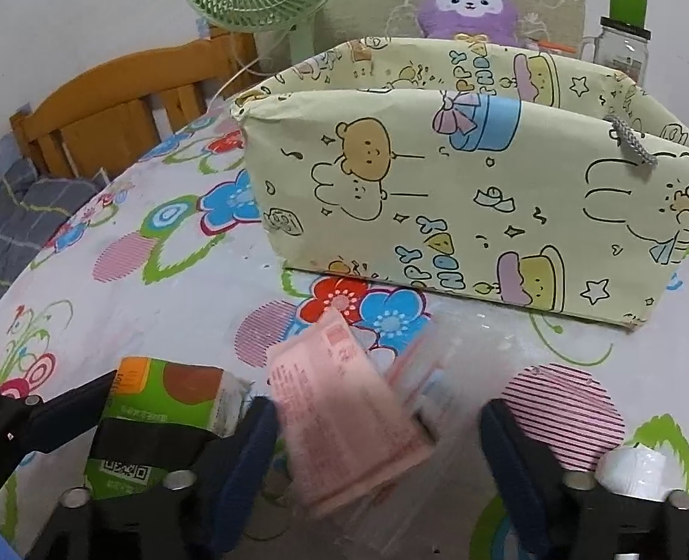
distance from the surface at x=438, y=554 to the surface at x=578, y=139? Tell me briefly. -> About 14.4 cm apart.
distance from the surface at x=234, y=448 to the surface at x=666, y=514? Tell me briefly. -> About 10.5 cm apart.
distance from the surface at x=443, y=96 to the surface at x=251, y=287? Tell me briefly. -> About 13.9 cm apart.
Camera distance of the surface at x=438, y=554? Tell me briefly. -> Somewhere near 9.7 cm.
